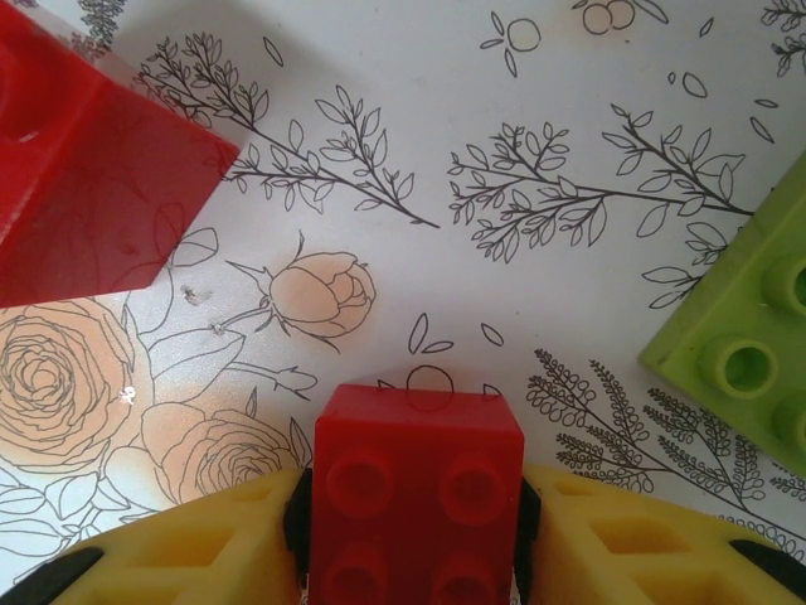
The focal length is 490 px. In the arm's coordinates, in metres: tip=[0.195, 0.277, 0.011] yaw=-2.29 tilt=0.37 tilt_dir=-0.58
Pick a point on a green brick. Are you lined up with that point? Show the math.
Green brick: at (743, 361)
Spot straight below the gripper: (412, 489)
Gap right in the image ≈ 0.054 m
Gap up in the image ≈ 0.026 m
Image right, in the arm's axes = (cos(yaw), sin(yaw)) = (cos(-2.29), sin(-2.29)) = (-0.659, -0.752)
Image up, in the arm's axes = (-sin(yaw), cos(yaw)) = (0.752, -0.659)
Move = gap right × image right + gap up × image up = 0.054 × (-0.659, -0.752) + 0.026 × (0.752, -0.659) = (-0.016, -0.058) m
Target = tip + move = (0.195, 0.277) + (-0.016, -0.058) = (0.179, 0.219) m
Distance to move = √((-0.016)² + (-0.058)²) = 0.060 m
Lined up (within 0.02 m)? 0.060 ≥ 0.02, so no
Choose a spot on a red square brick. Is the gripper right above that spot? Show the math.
Red square brick: at (416, 503)
Spot straight below the gripper: (412, 489)
Gap right in the image ≈ 0.001 m
Gap up in the image ≈ 0.005 m, after correcting for the viewing angle (in raw pixels, the point is below the landing spot)
Image right, in the arm's axes = (cos(yaw), sin(yaw)) = (cos(-2.29), sin(-2.29)) = (-0.659, -0.752)
Image up, in the arm's axes = (-sin(yaw), cos(yaw)) = (0.752, -0.659)
Move = gap right × image right + gap up × image up = 0.001 × (-0.659, -0.752) + 0.005 × (0.752, -0.659) = (0.003, -0.004) m
Target = tip + move = (0.195, 0.277) + (0.003, -0.004) = (0.198, 0.273) m
Distance to move = √(0.003² + (-0.004)²) = 0.005 m
Lined up (within 0.02 m)? 0.005 < 0.02, so yes
